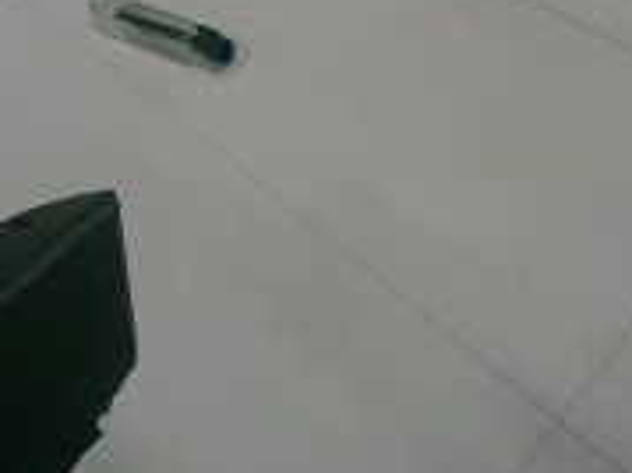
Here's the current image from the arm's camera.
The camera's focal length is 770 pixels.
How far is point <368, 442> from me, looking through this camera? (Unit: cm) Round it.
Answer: Roughly 17 cm from the viewpoint.
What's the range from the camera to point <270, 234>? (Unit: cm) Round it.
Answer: Approximately 20 cm.
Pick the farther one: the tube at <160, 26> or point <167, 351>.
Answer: The tube at <160, 26> is the more distant one.
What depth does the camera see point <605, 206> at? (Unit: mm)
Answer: Maybe 179 mm.
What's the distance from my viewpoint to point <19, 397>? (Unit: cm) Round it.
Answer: It's 7 cm away.
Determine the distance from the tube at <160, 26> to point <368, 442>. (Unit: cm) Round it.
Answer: Around 14 cm.
